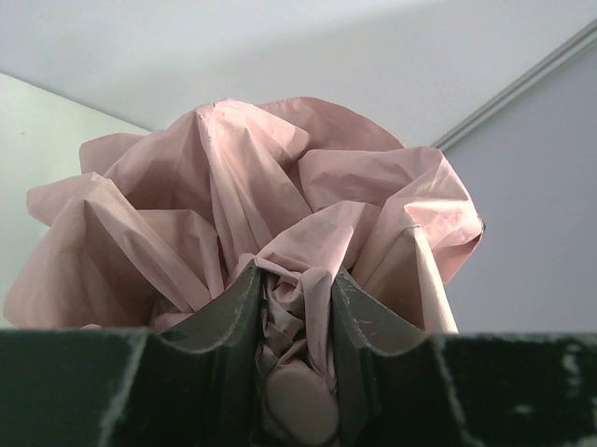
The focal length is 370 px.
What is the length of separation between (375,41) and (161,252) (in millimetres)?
603

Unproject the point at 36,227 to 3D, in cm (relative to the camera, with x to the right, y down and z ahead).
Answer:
(-29.1, 1.0, 40.7)

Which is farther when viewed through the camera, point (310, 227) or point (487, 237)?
point (487, 237)

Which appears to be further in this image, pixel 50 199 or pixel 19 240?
pixel 19 240

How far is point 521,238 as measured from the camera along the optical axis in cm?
77.0

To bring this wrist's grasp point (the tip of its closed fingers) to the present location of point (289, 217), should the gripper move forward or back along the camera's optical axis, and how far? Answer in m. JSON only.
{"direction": "forward", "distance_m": 0.029}

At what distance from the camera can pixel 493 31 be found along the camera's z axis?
2.234 ft

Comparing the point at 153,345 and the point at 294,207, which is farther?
the point at 294,207

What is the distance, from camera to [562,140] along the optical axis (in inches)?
29.60

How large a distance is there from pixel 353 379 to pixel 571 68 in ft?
3.158

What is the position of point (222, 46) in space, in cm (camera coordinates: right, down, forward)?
(-11.4, -26.3, 55.5)

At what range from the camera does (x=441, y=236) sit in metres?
0.155

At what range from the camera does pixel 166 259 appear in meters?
0.151

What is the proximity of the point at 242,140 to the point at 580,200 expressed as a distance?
2.578 feet

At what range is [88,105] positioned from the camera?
569 mm

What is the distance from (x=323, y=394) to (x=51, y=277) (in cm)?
12.0

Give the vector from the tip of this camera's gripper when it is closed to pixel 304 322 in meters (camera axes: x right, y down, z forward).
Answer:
(0.004, 0.014, -0.037)

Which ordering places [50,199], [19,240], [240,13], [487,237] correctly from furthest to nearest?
[487,237], [240,13], [19,240], [50,199]

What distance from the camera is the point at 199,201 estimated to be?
0.620ft

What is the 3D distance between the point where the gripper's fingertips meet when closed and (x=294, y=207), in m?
0.040

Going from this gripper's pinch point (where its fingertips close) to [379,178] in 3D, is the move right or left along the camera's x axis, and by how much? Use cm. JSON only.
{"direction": "right", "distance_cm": 4.3}

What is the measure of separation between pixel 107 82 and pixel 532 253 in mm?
847

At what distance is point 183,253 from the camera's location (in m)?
0.164

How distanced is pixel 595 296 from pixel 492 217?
9.48 inches

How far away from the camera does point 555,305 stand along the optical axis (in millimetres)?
703

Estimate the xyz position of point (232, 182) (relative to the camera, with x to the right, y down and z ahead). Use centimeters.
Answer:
(-3.1, -1.8, 17.7)

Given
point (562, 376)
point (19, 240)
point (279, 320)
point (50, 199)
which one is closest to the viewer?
point (562, 376)
